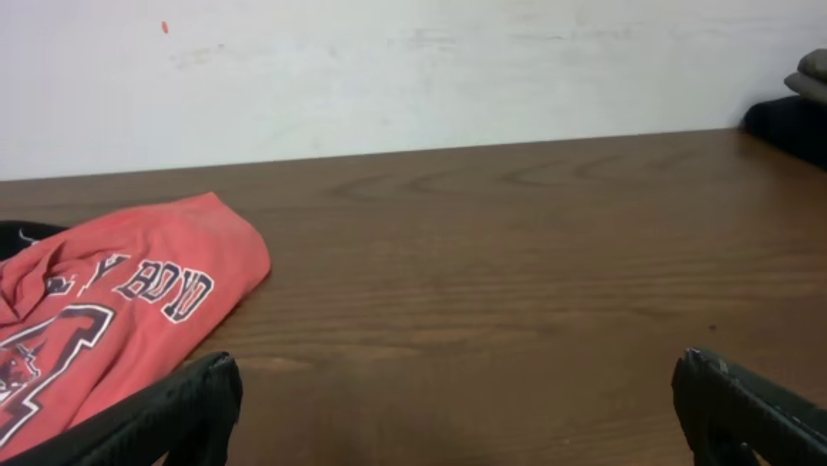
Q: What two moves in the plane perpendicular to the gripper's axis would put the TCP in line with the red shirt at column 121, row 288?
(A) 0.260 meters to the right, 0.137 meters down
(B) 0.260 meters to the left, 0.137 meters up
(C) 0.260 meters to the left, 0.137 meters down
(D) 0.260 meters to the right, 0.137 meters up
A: C
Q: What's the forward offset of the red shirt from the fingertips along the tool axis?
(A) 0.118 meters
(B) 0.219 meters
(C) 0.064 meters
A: B
